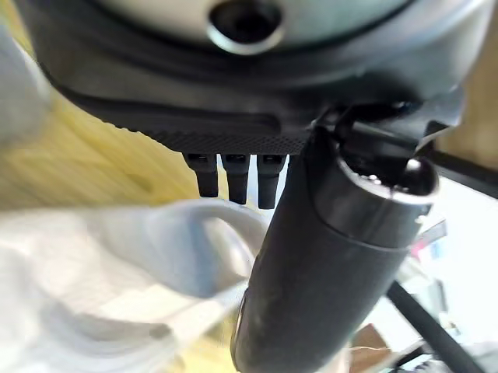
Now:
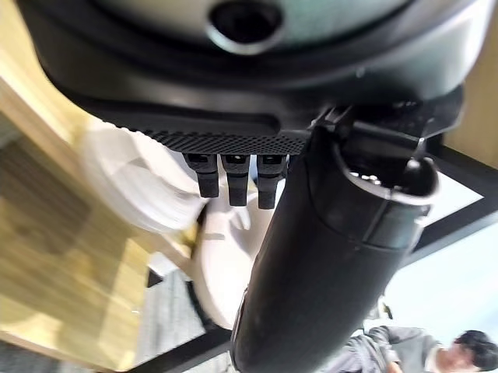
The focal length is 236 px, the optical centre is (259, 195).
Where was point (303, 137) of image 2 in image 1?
on the gripper
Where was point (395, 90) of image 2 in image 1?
on the gripper
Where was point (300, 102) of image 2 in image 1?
on the gripper
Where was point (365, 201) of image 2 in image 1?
on the gripper
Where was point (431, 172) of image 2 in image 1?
on the gripper
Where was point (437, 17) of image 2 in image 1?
on the gripper
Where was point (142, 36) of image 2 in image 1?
on the gripper
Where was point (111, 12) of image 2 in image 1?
on the gripper
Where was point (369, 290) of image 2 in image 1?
on the gripper
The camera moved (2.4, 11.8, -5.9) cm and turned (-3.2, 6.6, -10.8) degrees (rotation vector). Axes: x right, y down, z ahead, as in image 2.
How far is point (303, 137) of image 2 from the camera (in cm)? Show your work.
Match in image 1: it moves with the camera, so can't triangulate
Estimated depth ≈ 7.4 cm
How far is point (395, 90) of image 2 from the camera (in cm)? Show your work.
Match in image 1: it moves with the camera, so can't triangulate
Estimated depth ≈ 5.2 cm
